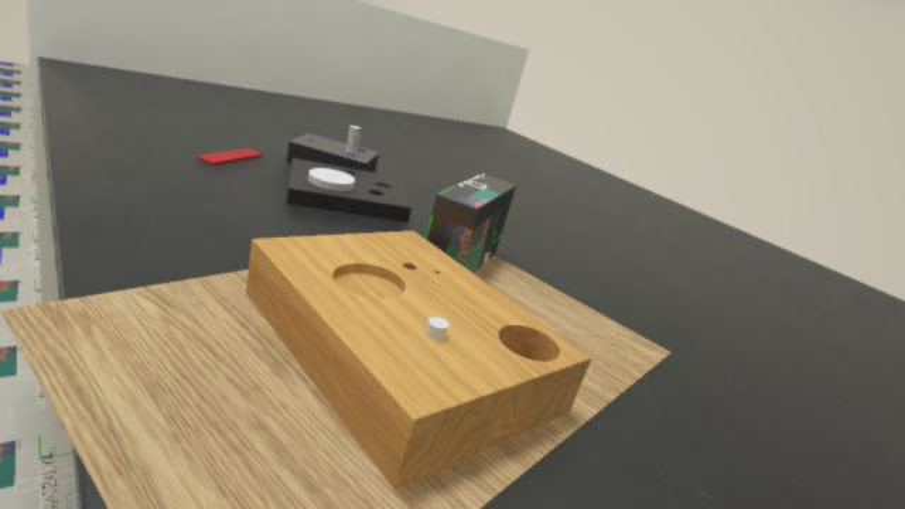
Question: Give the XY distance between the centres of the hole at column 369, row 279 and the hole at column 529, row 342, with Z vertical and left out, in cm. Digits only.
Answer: 10.9

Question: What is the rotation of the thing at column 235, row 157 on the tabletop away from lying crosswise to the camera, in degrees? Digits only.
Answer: 71

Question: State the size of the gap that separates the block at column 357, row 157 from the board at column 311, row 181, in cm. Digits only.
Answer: 0.8

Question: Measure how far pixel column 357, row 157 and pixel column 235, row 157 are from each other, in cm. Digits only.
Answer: 14.5

